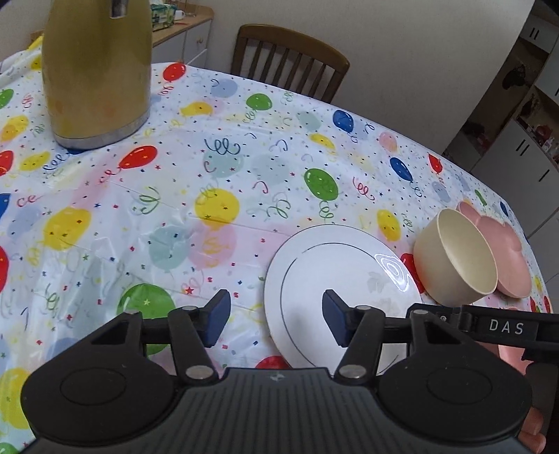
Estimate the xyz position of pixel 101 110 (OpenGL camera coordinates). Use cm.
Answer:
(-18.8, 13.1, -21.3)

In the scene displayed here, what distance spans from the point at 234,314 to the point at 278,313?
0.034m

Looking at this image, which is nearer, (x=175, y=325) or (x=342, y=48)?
(x=175, y=325)

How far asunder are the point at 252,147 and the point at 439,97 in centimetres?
115.7

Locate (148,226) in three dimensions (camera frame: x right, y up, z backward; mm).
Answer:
(-103, 5, -193)

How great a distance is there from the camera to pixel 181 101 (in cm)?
32.2

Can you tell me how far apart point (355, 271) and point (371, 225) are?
0.070m

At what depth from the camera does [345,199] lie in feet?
0.960

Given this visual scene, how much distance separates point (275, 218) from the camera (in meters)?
0.245

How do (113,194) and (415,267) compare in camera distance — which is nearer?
(113,194)

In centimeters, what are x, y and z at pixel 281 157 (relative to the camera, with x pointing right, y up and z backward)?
(0.6, 8.9, -30.3)

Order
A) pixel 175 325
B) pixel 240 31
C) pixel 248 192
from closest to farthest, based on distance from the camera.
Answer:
1. pixel 175 325
2. pixel 248 192
3. pixel 240 31

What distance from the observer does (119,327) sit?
81 mm

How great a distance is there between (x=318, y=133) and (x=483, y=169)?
8.590 ft

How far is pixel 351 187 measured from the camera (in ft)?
1.022

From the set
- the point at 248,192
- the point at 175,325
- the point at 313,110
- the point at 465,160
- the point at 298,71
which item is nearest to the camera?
the point at 175,325

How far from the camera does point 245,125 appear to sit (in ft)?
1.051

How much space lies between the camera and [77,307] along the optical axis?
0.437 feet

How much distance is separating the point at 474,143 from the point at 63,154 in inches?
123.16

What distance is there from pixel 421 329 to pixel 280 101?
1.292ft

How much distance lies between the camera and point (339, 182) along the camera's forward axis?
30.9 cm

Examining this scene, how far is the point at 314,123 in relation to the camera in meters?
0.375

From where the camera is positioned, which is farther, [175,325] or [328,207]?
[328,207]
